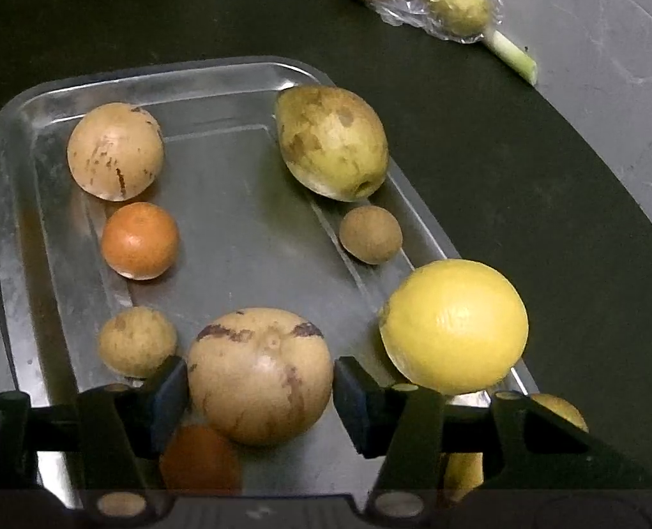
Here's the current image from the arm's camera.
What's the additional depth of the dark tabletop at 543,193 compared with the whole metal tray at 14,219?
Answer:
15.5 cm
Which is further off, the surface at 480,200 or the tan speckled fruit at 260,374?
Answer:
the surface at 480,200
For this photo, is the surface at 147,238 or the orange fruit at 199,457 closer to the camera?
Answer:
the orange fruit at 199,457
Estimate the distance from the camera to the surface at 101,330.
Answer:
16.0 cm
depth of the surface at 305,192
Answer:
25.2 cm
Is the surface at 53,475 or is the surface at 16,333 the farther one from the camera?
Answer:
the surface at 16,333
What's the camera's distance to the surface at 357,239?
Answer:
22.3 cm
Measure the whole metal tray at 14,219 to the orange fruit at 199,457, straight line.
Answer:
13.1 cm
